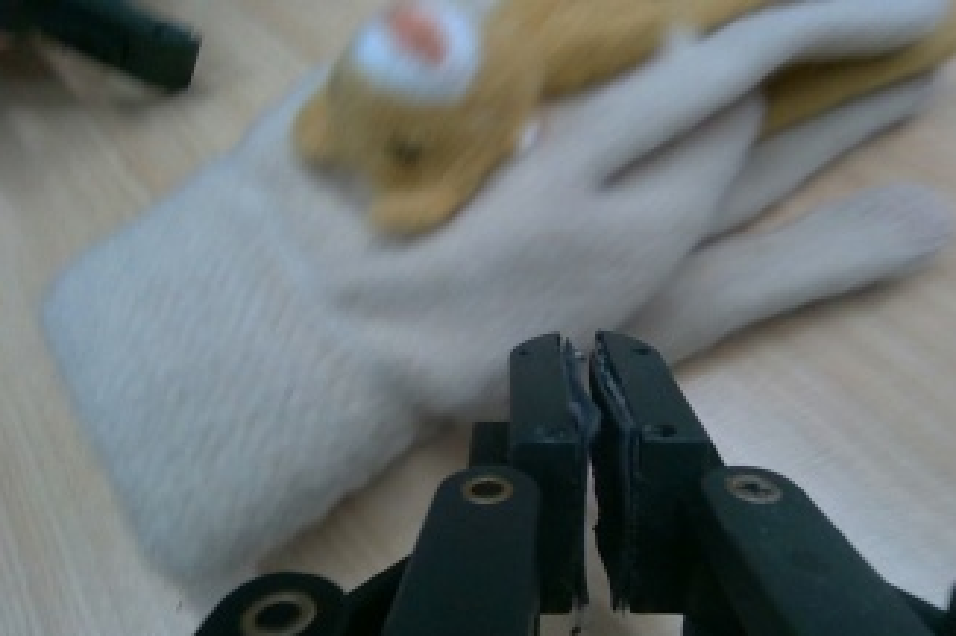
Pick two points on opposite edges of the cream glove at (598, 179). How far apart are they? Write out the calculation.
Actual size ≈ 20.2 cm
Endpoints: (81, 412), (923, 33)
Apparent size = sqrt((923 - 81)^2 + (412 - 33)^2) = 923 px
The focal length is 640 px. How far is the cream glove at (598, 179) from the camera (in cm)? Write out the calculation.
Depth = focal length * actual size / apparent size = 640 * 20.2 / 923 = 14.0 cm
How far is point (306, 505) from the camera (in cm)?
12.1
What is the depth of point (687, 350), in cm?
11.9
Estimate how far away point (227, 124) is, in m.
0.206
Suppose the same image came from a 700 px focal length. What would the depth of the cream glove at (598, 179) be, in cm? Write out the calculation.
Depth = focal length * actual size / apparent size = 700 * 20.2 / 923 = 15.3 cm
